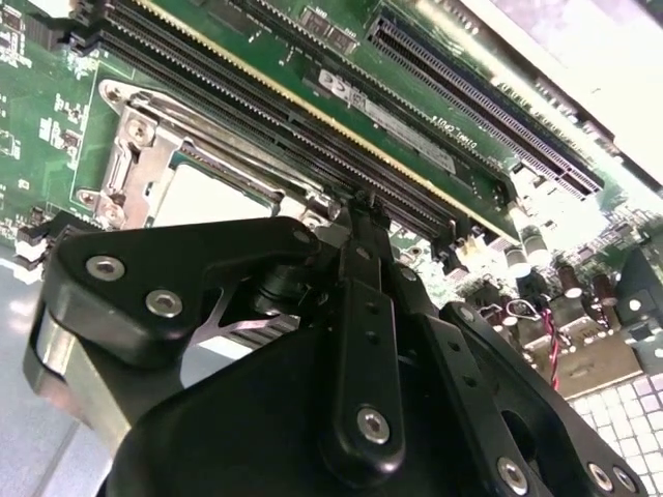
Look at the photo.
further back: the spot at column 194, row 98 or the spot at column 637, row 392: The spot at column 637, row 392.
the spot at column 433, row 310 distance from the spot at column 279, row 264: 4.5 centimetres.
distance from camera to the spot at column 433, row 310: 11.5 centimetres.
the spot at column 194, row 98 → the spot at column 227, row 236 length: 6.0 centimetres.
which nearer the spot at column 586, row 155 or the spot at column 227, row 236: The spot at column 227, row 236.
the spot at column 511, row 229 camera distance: 12.3 centimetres.
